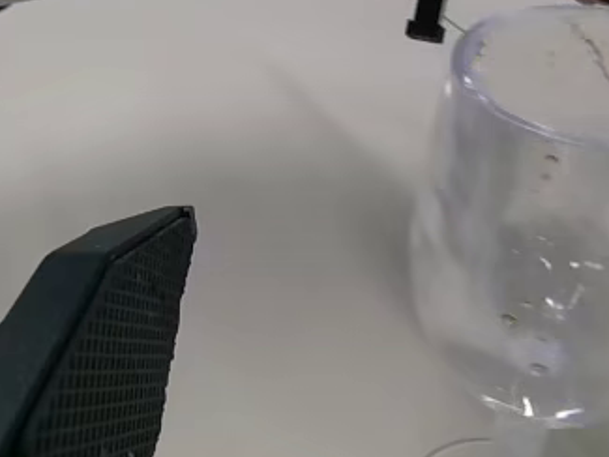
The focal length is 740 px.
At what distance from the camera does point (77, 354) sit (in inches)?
2.75

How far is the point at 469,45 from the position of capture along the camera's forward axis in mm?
160

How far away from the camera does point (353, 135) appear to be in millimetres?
409

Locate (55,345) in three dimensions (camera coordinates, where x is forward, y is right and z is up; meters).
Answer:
(0.068, -0.022, -0.010)

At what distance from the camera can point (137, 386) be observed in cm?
8.4

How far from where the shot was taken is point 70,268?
0.258 feet

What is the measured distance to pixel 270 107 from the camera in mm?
435

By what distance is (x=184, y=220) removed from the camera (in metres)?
0.100

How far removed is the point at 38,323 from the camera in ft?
0.234

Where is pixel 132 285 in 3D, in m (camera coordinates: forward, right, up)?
(0.082, -0.019, -0.006)

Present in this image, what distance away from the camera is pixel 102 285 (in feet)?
0.248
